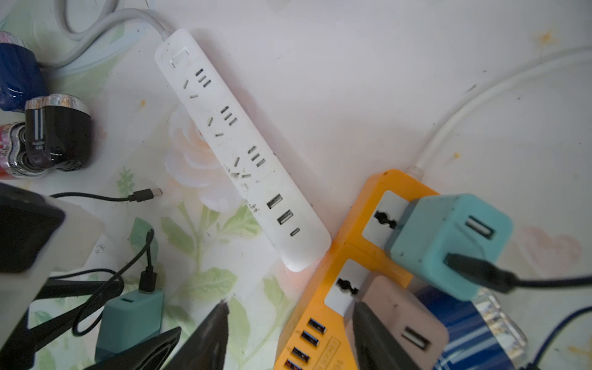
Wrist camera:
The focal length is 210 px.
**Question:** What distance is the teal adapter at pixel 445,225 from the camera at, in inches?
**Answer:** The distance between the lens and the teal adapter at pixel 445,225 is 3.7 in.

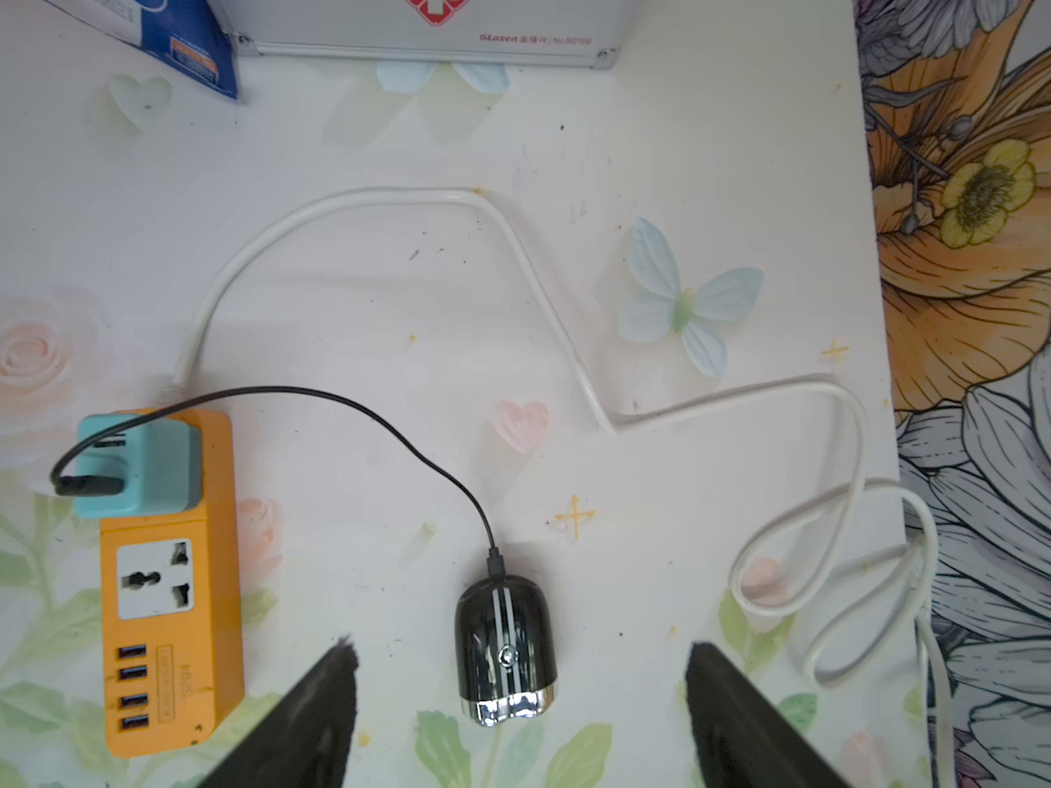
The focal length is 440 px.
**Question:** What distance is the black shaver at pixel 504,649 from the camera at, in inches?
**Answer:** The distance between the lens and the black shaver at pixel 504,649 is 9.7 in.

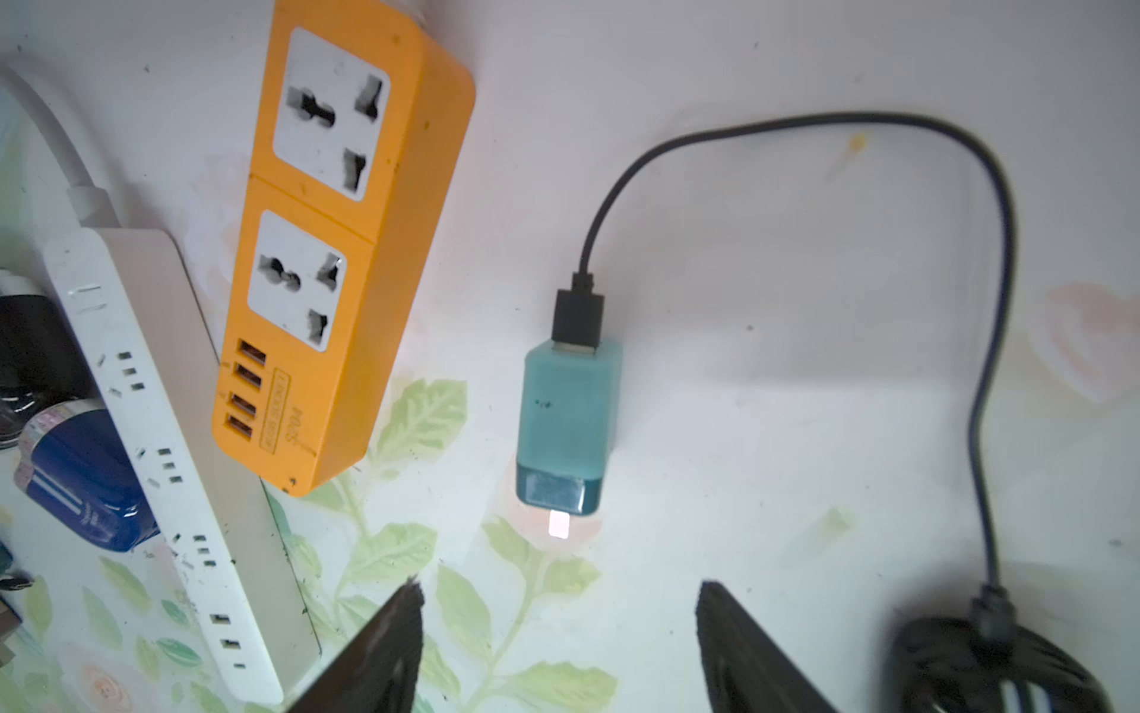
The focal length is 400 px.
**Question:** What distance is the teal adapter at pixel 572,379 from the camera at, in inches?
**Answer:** The distance between the lens and the teal adapter at pixel 572,379 is 4.6 in.

